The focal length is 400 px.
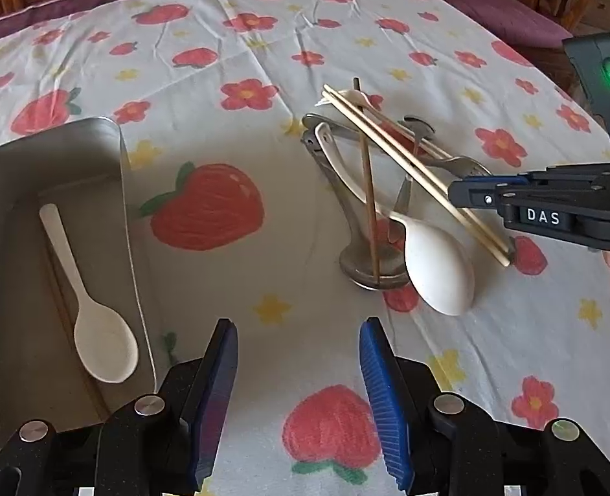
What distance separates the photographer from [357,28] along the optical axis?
0.463m

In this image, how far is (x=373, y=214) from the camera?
268 mm

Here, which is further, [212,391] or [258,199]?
[258,199]

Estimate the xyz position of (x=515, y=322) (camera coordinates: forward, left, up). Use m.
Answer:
(0.230, -0.136, -0.050)

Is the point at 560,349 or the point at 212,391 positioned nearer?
the point at 212,391

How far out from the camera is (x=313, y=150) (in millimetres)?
307

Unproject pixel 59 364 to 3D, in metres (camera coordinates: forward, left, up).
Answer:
(0.189, 0.139, -0.068)

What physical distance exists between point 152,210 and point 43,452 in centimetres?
21.9

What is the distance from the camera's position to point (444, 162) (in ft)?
0.982

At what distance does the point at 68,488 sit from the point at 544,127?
1.574 ft

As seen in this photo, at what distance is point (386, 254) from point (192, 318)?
0.125 metres

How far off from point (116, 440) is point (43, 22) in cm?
68.0

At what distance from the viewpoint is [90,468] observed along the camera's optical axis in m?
0.064

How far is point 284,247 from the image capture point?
25.2cm

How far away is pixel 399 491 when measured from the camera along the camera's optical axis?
0.556ft

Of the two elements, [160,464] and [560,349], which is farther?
[560,349]

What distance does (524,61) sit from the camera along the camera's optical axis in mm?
478

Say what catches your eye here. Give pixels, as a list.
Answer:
- metal tray [122, 191]
